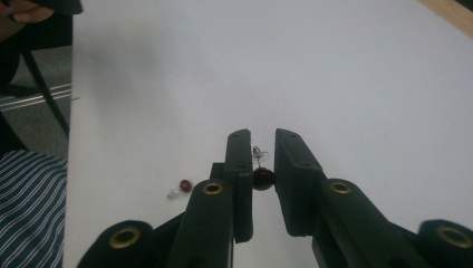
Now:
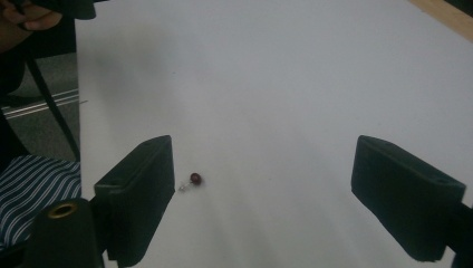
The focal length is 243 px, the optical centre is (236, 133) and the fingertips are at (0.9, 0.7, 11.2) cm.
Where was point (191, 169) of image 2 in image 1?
[182, 175]
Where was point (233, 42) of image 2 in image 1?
[234, 41]
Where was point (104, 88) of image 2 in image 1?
[97, 85]
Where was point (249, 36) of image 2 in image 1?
[250, 35]
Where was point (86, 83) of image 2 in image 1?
[79, 79]
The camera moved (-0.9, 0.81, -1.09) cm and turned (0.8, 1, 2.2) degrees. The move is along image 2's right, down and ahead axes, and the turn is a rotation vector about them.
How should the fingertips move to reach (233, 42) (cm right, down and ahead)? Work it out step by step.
In image 1: (234, 41)
Lens distortion: small
Without the rotation = (234, 41) rotated by (-0.8, -1, -2.2) degrees = (226, 45)
Parallax in x = 226 − 233 = -7 px, too small to triangulate
Estimated depth ≈ 33.1 cm
Right of the camera = (x − centre x) × depth ÷ focal length = (233 − 236) × 33.1 ÷ 243 = -0.4 cm
Down from the camera = (y − centre y) × depth ÷ focal length = (42 − 133) × 33.1 ÷ 243 = -12.4 cm
From the fingertips = (right, down, depth) − fingertips = (-0.4, -12.4, 33.1) − (0.9, 0.7, 11.2) = (-1.3, -13.1, 21.9) cm
Between the fingers? no
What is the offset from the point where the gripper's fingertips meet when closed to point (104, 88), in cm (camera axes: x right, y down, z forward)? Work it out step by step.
In image 1: (97, 85)
Lens distortion: small
Without the rotation = (97, 85) rotated by (-0.8, -1, -2.2) degrees = (90, 94)
Parallax in x = 90 − 104 = -14 px
Pixels from centre = 90 − 236 = -146 px
Depth = (focal length × move right − pixels from centre × move ahead) ÷ parallax = (243 × (-0.9) − (-146) × (-1.09)) ÷ (-14) = (-218.7 − 159.14) ÷ (-14) = -377.84 ÷ (-14) = 27.0 cm
Right of the camera = (x − centre x) × depth ÷ focal length = (104 − 236) × 27.0 ÷ 243 = -14.7 cm
Down from the camera = (y − centre y) × depth ÷ focal length = (88 − 133) × 27.0 ÷ 243 = -5.0 cm
From the fingertips = (right, down, depth) − fingertips = (-14.7, -5.0, 27.0) − (0.9, 0.7, 11.2) = (-15.6, -5.7, 15.8) cm
Between the fingers? no
